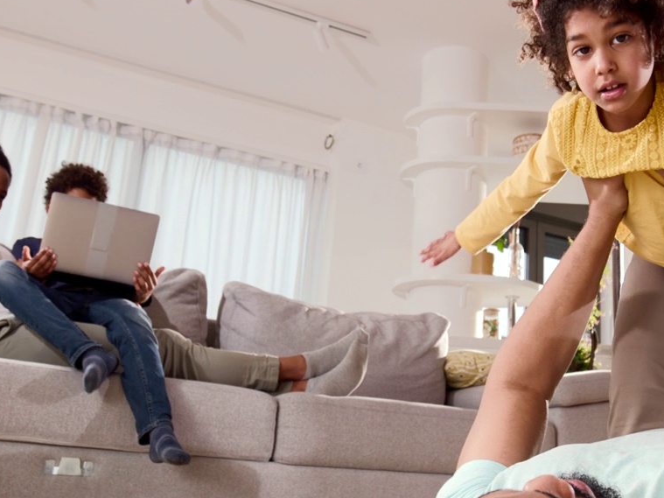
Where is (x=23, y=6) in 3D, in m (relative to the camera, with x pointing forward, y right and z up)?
(4.78, -1.84, 1.46)

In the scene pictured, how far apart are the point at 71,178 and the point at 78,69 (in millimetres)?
2695

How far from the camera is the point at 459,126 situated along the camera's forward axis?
4.60 m

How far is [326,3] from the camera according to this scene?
4.38 metres

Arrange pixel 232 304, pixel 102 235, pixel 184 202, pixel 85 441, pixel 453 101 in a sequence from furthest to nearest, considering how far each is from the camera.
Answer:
pixel 184 202
pixel 453 101
pixel 232 304
pixel 102 235
pixel 85 441

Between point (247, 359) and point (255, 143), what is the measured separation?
3.59m

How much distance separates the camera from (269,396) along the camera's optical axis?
2187mm

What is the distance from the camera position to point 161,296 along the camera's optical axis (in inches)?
107

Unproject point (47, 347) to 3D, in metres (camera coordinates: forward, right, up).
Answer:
(2.12, -0.74, -0.26)

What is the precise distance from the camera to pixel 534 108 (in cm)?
435

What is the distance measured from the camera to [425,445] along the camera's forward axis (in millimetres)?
2311

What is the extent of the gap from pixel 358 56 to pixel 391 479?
10.7 ft

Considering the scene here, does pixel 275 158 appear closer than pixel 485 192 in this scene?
No

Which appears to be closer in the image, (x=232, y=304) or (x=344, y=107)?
(x=232, y=304)

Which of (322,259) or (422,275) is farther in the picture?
(322,259)

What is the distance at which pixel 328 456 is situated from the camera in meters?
2.16

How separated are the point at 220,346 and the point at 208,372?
0.53m

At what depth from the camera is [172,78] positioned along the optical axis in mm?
5519

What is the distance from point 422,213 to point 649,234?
3450 millimetres

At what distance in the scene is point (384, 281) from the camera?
5.79 metres

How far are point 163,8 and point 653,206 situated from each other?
13.0ft

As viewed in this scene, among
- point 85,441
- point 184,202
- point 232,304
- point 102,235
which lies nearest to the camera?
point 85,441

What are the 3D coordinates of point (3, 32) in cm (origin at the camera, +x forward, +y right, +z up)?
(509, -207, 138)
